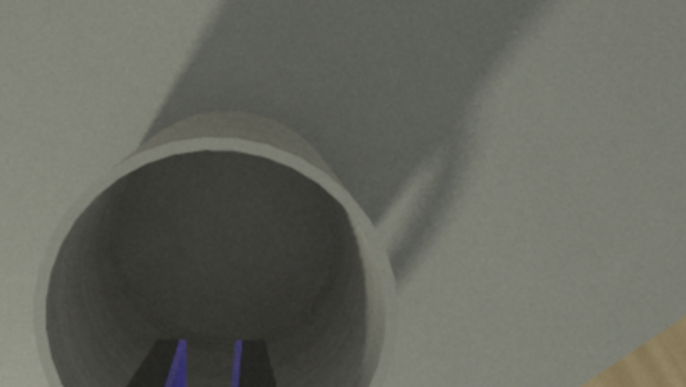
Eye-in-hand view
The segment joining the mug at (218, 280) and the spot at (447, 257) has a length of 3.4 inches.
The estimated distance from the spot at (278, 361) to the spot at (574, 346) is 4.8 inches.
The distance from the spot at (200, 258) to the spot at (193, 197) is 0.9 inches.
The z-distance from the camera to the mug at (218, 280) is 11.4 inches.
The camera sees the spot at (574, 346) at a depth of 12.4 inches.
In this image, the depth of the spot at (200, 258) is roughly 11.3 inches.
